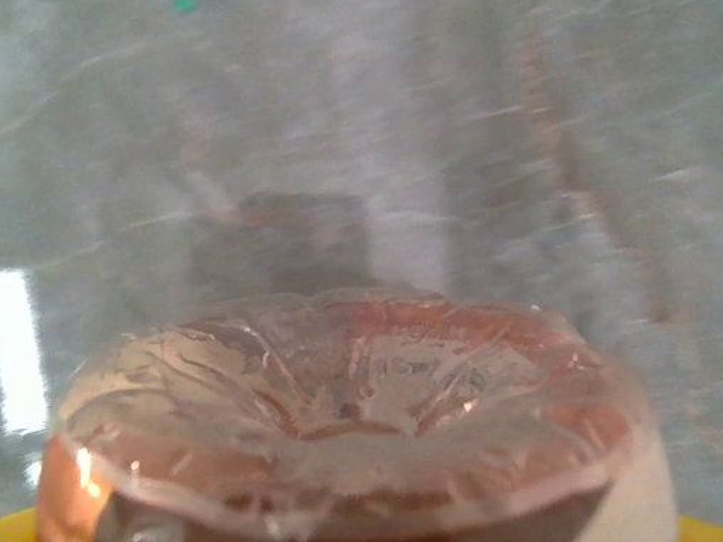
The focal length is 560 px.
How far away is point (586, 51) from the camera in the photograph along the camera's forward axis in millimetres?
101

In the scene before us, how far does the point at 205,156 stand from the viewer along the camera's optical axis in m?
0.092

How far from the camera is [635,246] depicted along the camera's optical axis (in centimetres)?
10.3

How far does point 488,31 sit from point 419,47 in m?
0.013

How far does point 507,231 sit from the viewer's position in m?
0.100

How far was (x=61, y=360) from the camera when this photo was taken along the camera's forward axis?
89 millimetres

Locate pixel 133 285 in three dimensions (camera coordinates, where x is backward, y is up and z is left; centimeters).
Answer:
(-9.1, -0.2, 3.8)

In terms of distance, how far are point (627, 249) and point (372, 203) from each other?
1.88 inches

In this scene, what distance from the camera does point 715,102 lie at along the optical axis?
0.344 feet

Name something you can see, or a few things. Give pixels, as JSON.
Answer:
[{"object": "brown-label bottle", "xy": [353, 486]}]

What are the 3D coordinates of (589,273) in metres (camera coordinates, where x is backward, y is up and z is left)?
(-0.102, -0.001, -0.041)

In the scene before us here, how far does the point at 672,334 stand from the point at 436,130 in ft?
0.191

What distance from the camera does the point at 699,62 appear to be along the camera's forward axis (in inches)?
4.10

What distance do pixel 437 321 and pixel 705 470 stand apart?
0.062m

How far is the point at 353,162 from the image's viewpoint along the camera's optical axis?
0.314 feet
